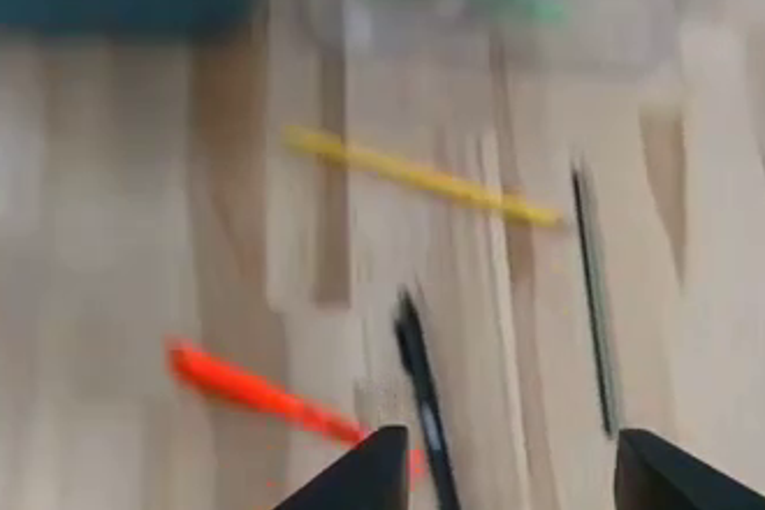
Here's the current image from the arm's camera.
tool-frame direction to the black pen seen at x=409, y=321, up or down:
down
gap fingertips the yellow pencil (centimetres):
34.8
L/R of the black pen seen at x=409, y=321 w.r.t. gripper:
left
